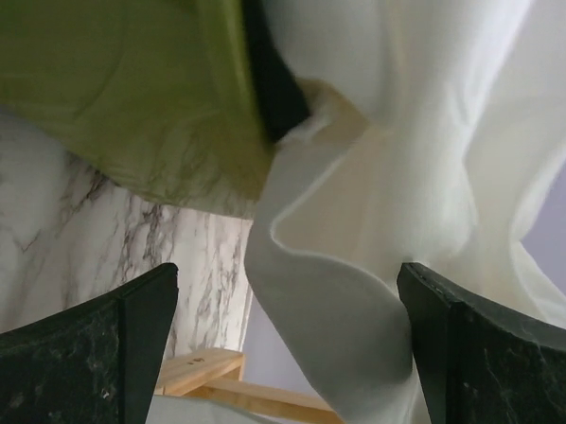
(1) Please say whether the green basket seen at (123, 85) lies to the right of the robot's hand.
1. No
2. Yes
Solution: 1.
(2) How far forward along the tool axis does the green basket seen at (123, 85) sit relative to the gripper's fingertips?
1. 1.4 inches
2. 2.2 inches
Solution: 2.
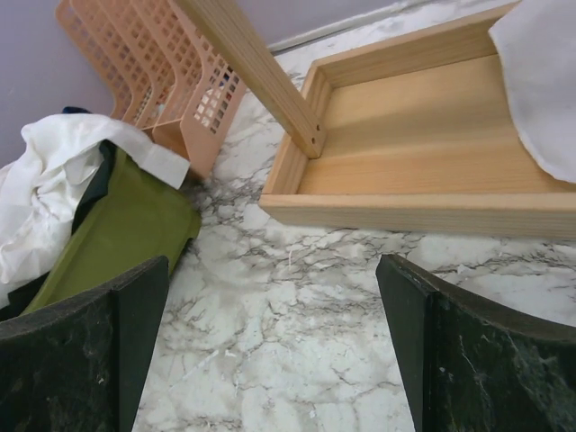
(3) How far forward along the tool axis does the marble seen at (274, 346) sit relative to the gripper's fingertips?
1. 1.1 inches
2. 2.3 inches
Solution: 2.
